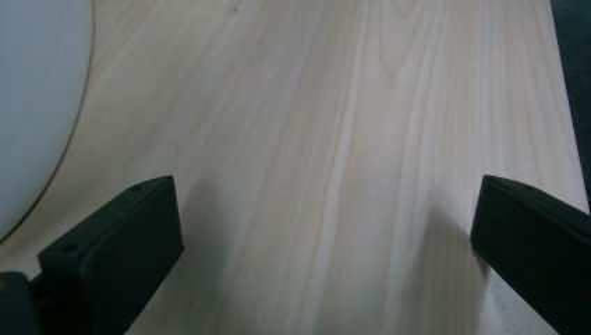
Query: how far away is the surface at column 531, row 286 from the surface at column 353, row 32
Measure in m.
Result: Just about 0.120 metres.
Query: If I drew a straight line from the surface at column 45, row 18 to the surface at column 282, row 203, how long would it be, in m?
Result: Straight line: 0.102 metres.
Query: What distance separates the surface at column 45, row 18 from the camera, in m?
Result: Close to 0.102 metres.
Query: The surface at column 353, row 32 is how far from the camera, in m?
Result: About 0.141 metres from the camera.
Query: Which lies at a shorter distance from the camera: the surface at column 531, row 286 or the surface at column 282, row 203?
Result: The surface at column 531, row 286, it seems.
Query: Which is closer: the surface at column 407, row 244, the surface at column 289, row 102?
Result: The surface at column 407, row 244 is the nearer one.
